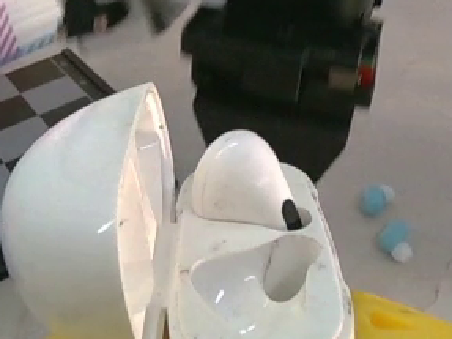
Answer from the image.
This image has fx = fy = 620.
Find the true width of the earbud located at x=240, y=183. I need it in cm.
1.3 cm
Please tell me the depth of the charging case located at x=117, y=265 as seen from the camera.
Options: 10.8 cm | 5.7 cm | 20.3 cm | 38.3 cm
5.7 cm
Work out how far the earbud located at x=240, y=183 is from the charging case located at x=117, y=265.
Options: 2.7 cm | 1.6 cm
2.7 cm
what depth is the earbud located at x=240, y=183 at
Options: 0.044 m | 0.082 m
0.082 m
